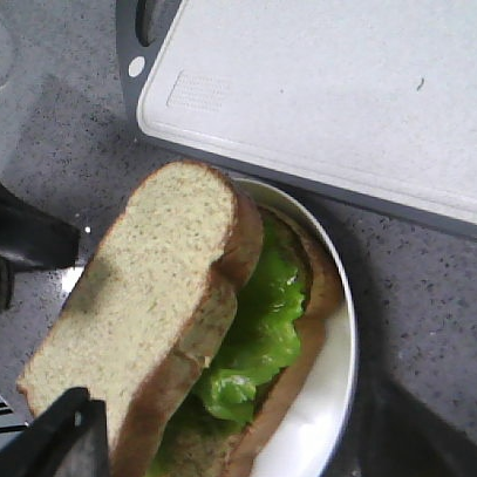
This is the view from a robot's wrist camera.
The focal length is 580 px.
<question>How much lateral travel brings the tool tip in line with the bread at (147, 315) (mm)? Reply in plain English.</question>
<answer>Approximately 33 mm left.</answer>
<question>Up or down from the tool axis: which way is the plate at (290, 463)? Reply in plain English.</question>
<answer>It's down in the gripper's frame.</answer>
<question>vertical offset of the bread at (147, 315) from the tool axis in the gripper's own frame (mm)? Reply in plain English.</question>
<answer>Go 29 mm down.</answer>
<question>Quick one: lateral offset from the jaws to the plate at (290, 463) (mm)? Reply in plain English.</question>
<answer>Should be 27 mm right.</answer>
